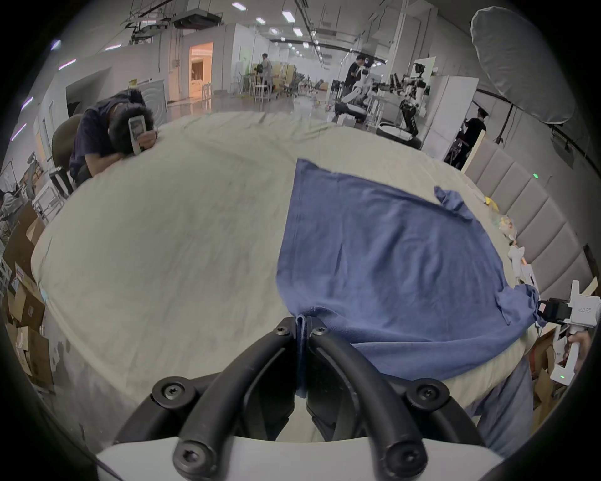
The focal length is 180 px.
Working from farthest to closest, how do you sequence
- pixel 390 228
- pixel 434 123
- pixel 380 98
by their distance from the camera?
pixel 380 98
pixel 434 123
pixel 390 228

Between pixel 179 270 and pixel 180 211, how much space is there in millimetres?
123

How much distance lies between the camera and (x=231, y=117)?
2.291ft

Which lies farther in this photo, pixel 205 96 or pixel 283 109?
pixel 205 96

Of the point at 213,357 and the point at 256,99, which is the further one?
the point at 256,99

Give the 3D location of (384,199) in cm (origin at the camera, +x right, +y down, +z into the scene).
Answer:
(19.3, -9.7, 37.7)

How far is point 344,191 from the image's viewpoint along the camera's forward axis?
0.364 m

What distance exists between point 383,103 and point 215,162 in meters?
4.533

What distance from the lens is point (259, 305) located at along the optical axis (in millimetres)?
195

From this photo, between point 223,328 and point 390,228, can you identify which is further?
point 390,228

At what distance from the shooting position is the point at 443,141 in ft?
6.465

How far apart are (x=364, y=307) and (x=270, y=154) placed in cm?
42.0

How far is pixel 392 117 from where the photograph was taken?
348.0 centimetres

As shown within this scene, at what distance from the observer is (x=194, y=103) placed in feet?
11.925

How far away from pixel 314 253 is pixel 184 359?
216mm

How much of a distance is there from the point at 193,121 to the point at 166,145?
0.327m

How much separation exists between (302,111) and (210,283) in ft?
13.972

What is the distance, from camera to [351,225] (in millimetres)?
300

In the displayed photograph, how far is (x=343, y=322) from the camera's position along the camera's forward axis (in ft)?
0.614

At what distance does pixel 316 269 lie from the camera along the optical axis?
236 millimetres

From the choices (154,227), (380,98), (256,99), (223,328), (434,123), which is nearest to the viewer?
(223,328)

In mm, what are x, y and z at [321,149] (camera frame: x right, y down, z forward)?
(64, -287, 509)

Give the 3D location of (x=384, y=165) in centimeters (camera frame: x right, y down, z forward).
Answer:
(28.6, -25.8, 52.8)
